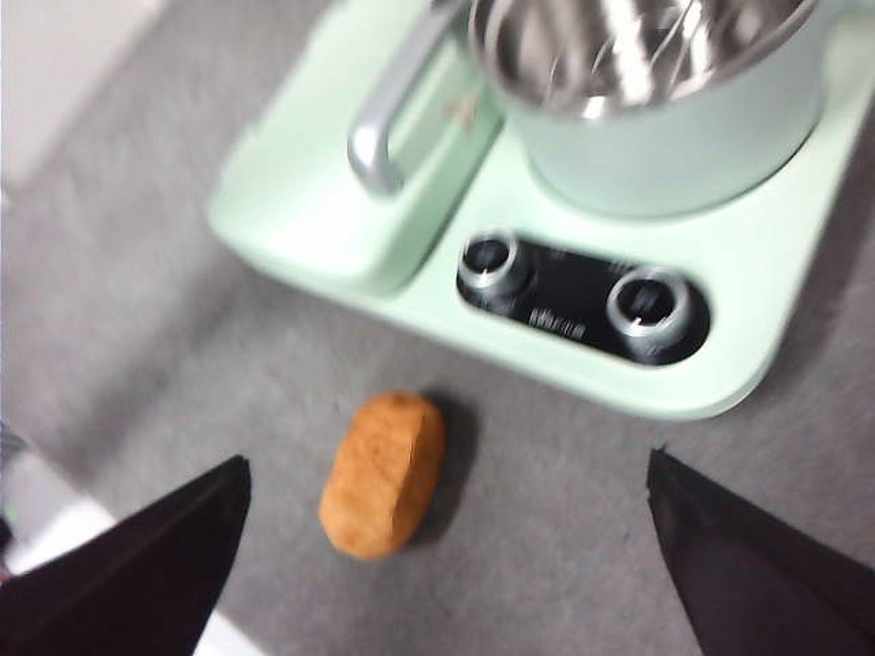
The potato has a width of 6 centimeters.
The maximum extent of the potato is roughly 9 centimeters.
